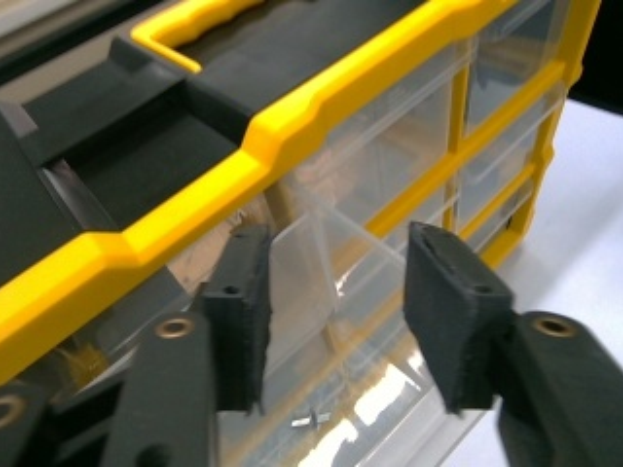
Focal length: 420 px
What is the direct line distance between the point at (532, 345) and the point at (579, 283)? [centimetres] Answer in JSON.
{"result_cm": 42.6}
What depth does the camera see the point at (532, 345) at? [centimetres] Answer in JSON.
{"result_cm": 6.7}
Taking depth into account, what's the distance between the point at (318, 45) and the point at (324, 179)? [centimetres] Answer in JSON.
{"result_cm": 5.5}
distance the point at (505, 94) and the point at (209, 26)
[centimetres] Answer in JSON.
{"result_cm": 18.7}
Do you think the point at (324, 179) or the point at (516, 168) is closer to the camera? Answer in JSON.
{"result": "point at (324, 179)"}
